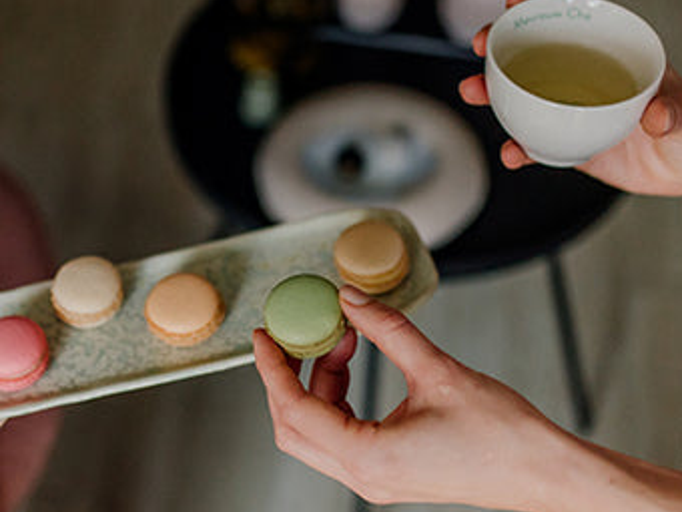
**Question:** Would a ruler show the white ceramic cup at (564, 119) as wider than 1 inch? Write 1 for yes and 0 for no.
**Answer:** 1

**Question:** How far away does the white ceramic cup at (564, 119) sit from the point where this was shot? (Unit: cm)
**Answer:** 76

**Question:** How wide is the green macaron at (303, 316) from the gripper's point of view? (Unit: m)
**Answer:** 0.04

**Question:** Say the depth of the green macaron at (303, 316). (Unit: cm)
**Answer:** 77

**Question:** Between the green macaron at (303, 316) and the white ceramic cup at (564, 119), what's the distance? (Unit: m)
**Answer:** 0.16

